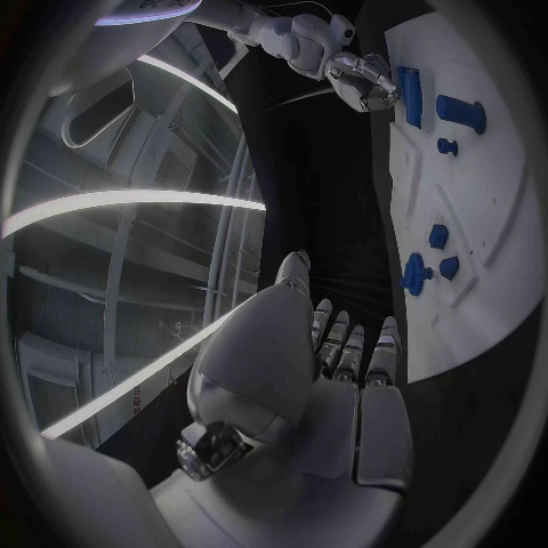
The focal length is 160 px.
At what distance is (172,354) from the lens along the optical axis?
1401mm

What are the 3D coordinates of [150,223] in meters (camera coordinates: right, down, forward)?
(-1.835, -0.596, 1.766)

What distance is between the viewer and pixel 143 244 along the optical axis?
1713mm

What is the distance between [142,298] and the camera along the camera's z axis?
5.842 ft

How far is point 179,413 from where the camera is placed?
0.642 m

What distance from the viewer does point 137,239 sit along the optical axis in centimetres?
161.8

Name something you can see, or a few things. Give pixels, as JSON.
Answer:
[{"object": "board", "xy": [492, 287]}]

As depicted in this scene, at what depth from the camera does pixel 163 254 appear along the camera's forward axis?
2.070 meters

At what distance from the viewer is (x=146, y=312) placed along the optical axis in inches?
73.49

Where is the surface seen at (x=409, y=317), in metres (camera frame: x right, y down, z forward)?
(0.240, 0.063, 0.214)

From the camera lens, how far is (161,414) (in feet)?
1.949
